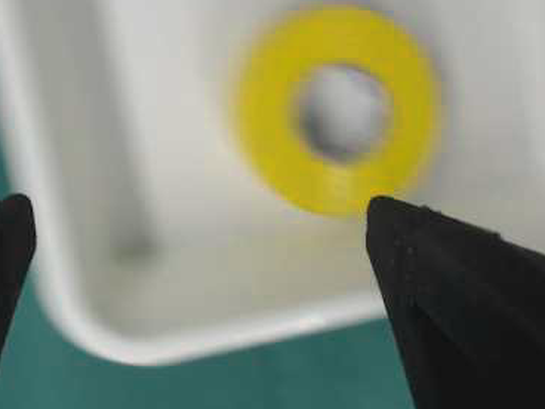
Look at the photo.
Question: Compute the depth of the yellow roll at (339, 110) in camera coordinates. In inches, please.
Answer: Roughly 13.7 in

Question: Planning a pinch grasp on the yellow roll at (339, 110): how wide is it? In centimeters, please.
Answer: Roughly 7.5 cm

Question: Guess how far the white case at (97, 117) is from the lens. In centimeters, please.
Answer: Roughly 33.9 cm

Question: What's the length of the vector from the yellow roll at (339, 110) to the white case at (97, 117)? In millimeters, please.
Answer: Roughly 87 mm

